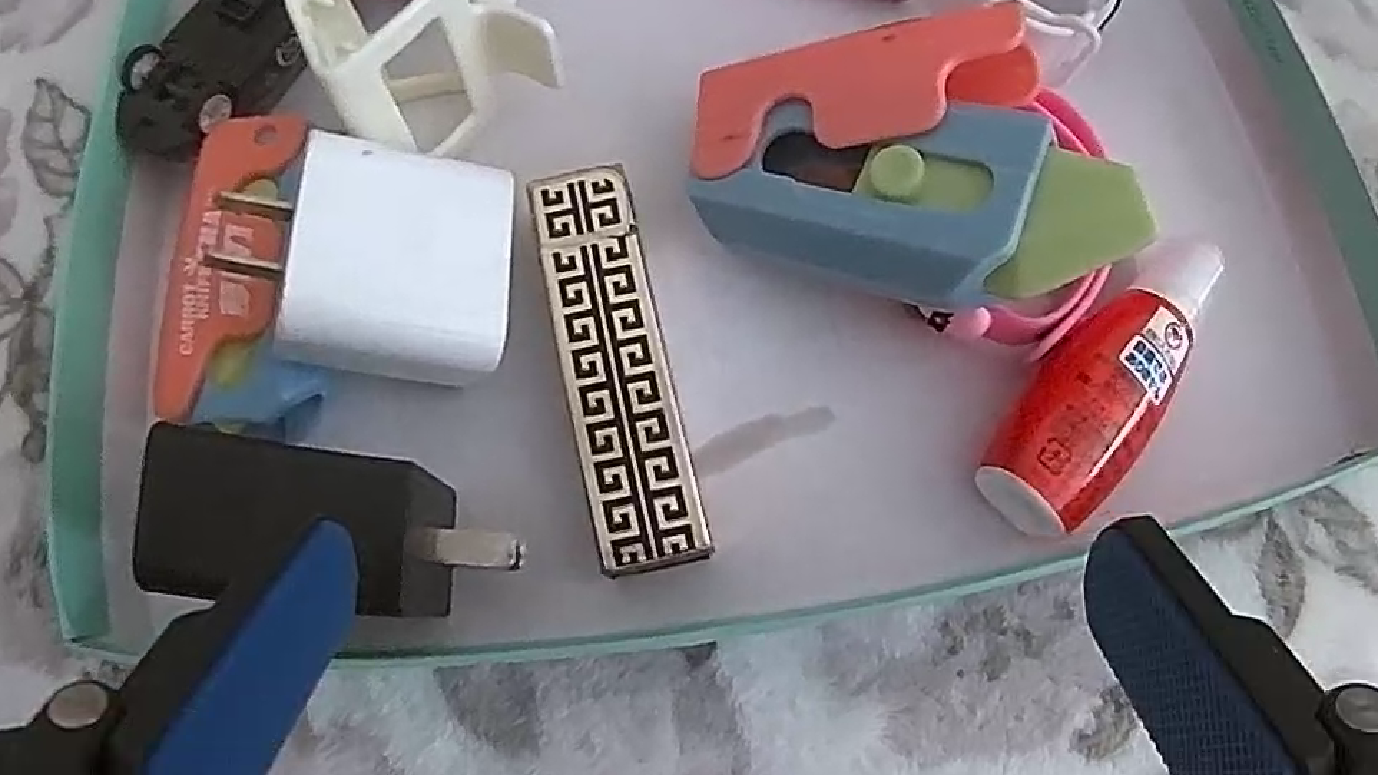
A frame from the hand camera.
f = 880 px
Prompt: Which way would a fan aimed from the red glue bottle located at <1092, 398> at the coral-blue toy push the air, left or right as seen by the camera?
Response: Left

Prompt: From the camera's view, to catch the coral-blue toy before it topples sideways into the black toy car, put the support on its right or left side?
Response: Left

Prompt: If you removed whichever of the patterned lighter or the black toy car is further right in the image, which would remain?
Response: The black toy car

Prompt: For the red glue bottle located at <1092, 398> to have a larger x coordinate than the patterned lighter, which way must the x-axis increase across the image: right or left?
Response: Right

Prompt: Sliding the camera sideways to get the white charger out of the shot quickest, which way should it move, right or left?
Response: Right

